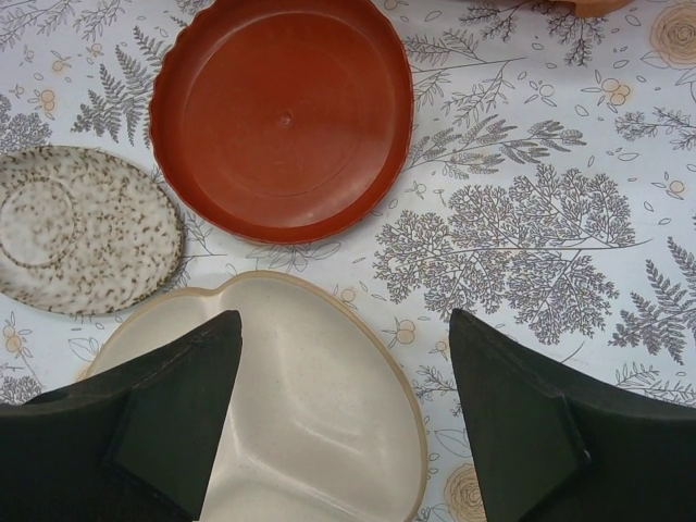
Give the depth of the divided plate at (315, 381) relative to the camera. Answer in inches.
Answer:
10.1in
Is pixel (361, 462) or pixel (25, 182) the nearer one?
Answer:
pixel (361, 462)
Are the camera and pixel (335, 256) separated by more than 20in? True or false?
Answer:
false
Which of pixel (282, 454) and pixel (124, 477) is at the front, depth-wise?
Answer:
pixel (124, 477)
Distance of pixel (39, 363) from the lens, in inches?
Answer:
11.9in
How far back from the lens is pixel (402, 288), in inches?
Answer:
10.5in
